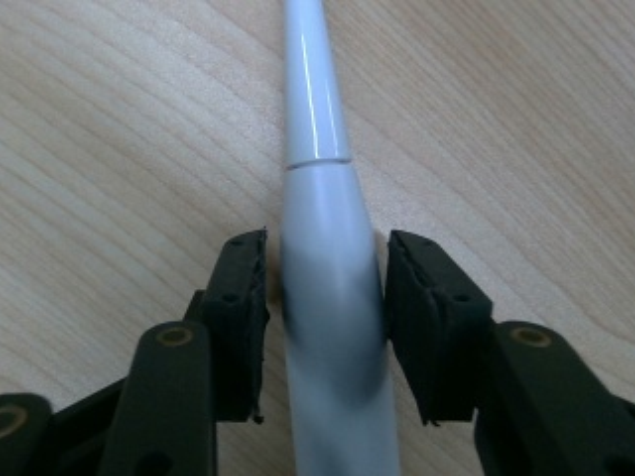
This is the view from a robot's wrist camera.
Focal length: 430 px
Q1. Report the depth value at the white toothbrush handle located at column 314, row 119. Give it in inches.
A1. 3.3 in

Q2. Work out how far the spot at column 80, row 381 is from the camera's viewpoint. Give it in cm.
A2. 11.2 cm

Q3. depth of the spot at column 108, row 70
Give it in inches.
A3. 4.3 in

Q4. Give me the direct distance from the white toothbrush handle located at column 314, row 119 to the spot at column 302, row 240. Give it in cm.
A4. 2.4 cm

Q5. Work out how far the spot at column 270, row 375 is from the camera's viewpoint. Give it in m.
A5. 0.105 m

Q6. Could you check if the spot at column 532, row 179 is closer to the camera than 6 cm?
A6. no

